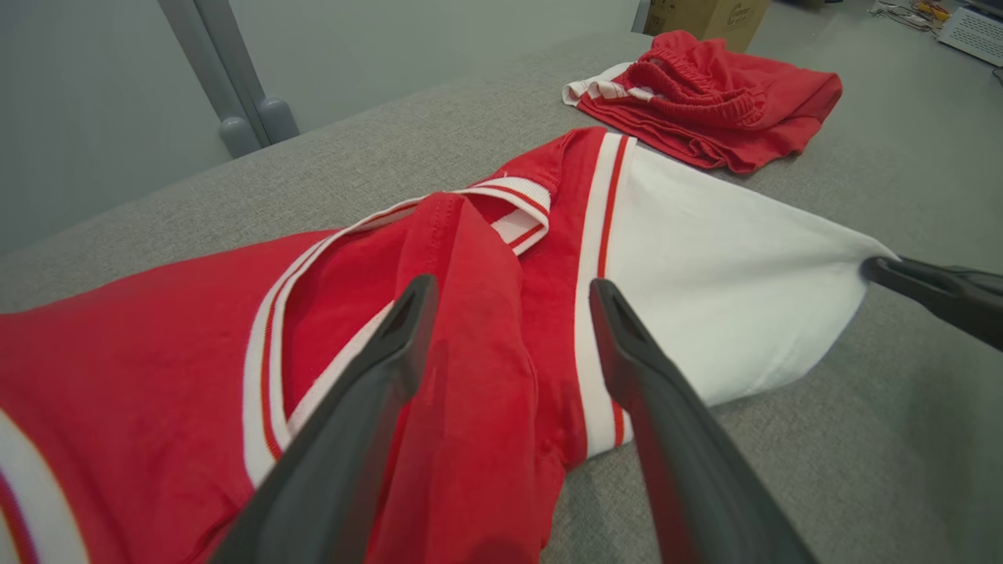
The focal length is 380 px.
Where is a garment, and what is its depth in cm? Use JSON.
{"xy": [725, 108], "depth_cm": 23.4}
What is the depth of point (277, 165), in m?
0.213
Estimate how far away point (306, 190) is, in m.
0.202
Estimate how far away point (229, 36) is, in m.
0.434
